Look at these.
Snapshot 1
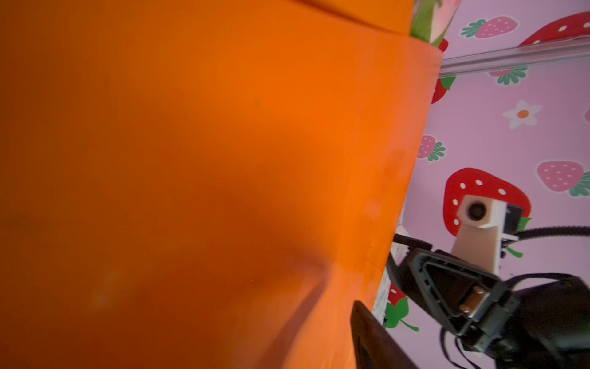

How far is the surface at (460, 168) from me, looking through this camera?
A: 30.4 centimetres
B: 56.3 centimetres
B
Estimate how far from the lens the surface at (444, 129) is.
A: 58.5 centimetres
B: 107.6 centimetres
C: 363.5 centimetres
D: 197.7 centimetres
A
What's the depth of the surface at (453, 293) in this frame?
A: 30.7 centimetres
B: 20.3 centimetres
B
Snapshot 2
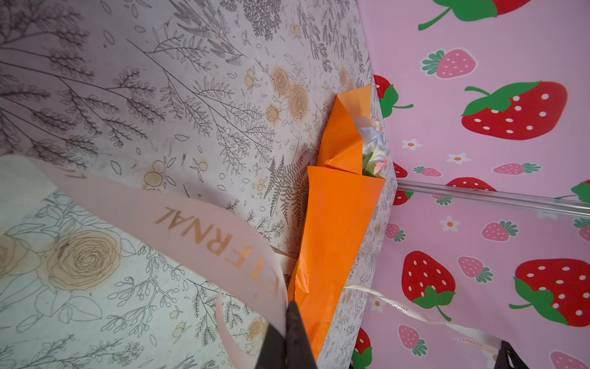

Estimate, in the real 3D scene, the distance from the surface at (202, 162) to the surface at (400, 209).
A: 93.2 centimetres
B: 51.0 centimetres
A
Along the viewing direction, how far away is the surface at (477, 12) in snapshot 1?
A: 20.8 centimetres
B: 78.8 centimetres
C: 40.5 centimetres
C
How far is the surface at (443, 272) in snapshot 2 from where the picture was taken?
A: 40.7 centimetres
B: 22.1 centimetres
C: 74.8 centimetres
C
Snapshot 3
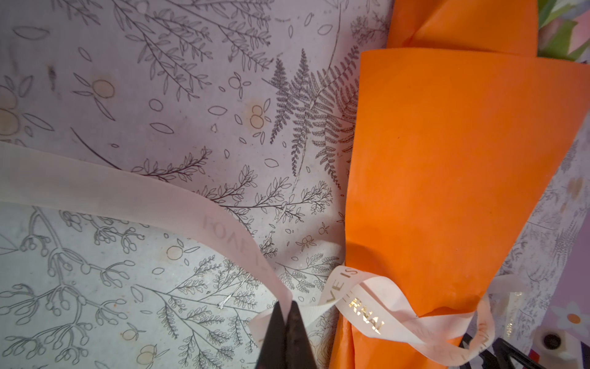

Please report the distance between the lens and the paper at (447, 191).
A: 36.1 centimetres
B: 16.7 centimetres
B
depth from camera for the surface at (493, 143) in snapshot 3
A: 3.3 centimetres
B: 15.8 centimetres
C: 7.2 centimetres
B
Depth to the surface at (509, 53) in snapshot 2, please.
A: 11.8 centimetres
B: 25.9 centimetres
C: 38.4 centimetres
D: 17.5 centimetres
C
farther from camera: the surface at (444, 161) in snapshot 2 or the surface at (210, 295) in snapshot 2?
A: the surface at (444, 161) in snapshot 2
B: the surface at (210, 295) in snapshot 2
A
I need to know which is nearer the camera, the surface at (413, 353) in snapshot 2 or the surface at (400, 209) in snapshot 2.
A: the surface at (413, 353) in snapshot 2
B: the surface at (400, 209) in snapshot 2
A
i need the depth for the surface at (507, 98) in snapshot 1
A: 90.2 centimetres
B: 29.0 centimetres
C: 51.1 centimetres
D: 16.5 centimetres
C
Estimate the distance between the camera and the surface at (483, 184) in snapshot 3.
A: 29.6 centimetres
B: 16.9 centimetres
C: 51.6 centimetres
B
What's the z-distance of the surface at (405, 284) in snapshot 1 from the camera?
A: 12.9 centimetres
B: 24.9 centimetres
B
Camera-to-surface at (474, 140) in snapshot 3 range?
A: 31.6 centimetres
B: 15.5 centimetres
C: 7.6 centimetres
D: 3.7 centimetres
B
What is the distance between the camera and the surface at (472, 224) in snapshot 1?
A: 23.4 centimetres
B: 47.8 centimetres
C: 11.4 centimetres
A
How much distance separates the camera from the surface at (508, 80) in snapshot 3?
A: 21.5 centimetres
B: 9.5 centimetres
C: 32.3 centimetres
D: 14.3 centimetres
D
